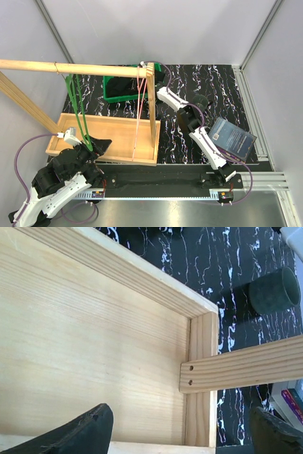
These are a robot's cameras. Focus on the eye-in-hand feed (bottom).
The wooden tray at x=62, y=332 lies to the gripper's left.
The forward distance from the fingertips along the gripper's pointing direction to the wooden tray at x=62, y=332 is 154 mm.
